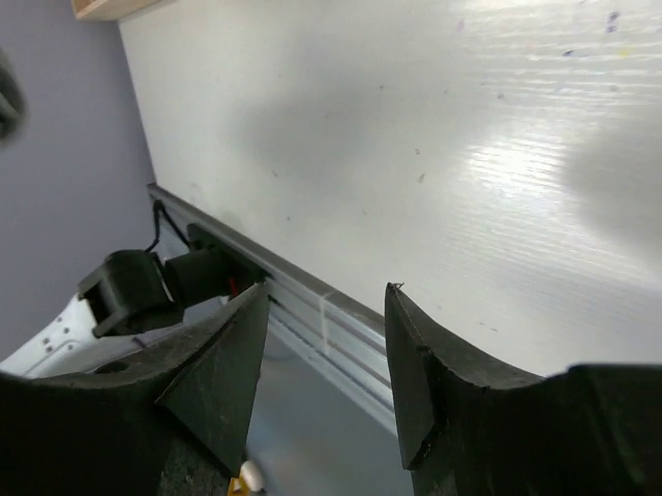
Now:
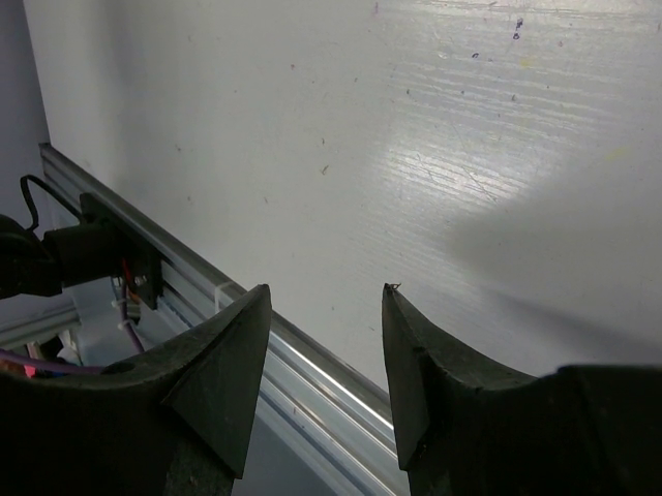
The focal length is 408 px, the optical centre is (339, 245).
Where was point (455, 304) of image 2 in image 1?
[569, 292]
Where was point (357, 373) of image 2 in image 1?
hidden
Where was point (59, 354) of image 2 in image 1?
hidden
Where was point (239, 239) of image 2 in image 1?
[340, 250]
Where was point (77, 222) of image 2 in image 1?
[186, 250]
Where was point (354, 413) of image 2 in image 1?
hidden
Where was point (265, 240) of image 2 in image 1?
[366, 249]
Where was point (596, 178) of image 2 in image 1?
out of view
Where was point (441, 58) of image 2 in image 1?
[532, 61]
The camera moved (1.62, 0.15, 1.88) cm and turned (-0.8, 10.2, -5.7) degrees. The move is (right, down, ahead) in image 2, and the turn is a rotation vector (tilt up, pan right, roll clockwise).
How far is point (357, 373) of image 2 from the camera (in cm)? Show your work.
In image 1: hidden, so can't triangulate
Depth by eye ≈ 23.6 cm
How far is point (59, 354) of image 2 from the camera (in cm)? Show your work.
In image 1: hidden, so can't triangulate
Depth by eye ≈ 85.1 cm
